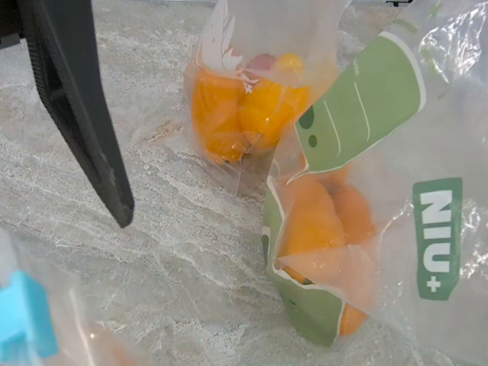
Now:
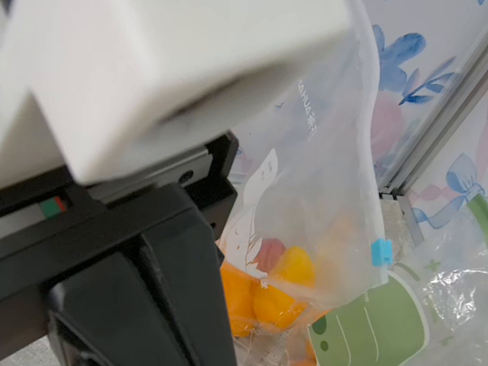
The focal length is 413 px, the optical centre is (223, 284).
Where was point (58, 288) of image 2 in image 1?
moved
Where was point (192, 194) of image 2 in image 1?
moved
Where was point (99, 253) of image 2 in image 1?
moved
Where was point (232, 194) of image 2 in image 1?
moved
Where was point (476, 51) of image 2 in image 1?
out of view
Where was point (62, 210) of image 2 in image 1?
moved
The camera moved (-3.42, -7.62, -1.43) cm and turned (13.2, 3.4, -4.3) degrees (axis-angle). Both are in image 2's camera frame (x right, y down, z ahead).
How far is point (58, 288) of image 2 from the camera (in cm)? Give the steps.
Same point in image 1: it moved, so can't triangulate
Estimated depth ≈ 9.6 cm
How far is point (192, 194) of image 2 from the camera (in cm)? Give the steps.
Same point in image 1: it moved, so can't triangulate
Estimated depth ≈ 13.7 cm
